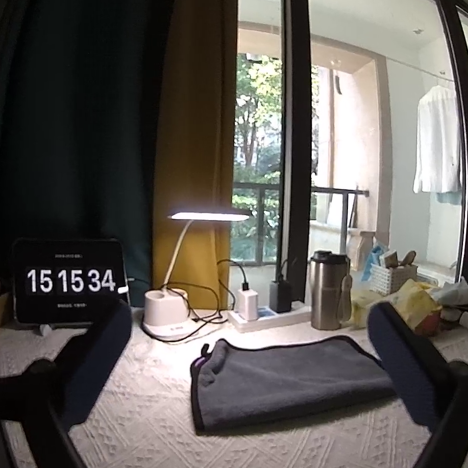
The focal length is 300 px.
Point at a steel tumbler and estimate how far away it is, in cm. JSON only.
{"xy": [329, 290], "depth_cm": 58.6}
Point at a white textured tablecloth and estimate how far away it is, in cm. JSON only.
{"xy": [200, 464], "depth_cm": 23.1}
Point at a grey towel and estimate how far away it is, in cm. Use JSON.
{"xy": [288, 378], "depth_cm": 39.0}
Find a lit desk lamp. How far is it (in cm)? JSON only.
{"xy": [171, 312], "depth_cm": 57.5}
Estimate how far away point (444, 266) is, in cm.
205.2
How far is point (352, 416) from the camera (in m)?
0.310
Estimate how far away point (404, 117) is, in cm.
206.1
